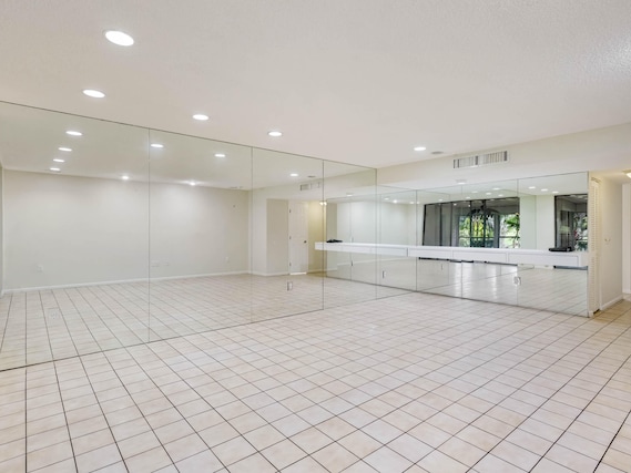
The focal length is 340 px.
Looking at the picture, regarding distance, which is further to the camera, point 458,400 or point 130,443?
point 458,400

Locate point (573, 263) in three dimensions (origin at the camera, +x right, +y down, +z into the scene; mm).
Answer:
(4094, 421, 5408)

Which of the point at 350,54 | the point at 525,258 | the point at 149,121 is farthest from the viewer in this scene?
the point at 525,258

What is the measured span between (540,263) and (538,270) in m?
0.15

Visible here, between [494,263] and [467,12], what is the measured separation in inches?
209

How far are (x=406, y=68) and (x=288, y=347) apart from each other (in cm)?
300

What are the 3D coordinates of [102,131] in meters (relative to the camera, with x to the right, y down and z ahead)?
(-2.48, -1.23, 3.88)

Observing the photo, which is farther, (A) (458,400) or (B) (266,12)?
(A) (458,400)

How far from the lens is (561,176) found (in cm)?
548

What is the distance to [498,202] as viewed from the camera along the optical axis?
6.18m

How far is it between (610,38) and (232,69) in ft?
8.31

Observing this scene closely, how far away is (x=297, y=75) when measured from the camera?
2.68m

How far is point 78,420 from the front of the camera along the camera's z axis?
231 centimetres

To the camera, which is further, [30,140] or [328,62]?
[30,140]

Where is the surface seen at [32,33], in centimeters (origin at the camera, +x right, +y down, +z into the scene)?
(-176, -127, 207)

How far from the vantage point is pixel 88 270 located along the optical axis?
14.3 feet

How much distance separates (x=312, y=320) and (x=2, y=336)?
3740 mm

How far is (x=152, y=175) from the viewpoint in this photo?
441cm

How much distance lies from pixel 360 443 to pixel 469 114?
3248 millimetres

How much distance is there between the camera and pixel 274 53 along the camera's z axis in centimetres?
234

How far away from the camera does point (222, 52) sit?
2.32m

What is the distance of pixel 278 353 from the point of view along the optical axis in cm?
361

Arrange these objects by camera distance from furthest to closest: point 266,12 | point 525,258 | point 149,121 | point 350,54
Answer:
point 525,258, point 149,121, point 350,54, point 266,12
